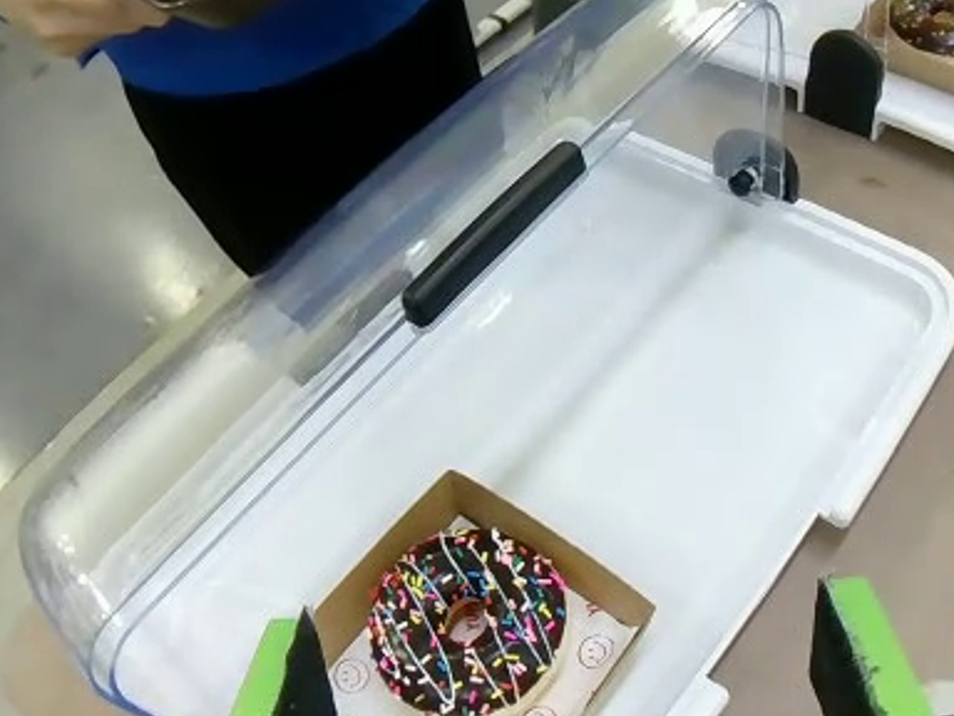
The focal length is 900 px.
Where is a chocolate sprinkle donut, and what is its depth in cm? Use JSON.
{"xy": [947, 21], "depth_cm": 62.0}
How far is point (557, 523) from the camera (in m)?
0.46
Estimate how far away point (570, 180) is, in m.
0.34
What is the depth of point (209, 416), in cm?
30.2
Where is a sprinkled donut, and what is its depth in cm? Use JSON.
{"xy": [468, 610], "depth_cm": 39.6}
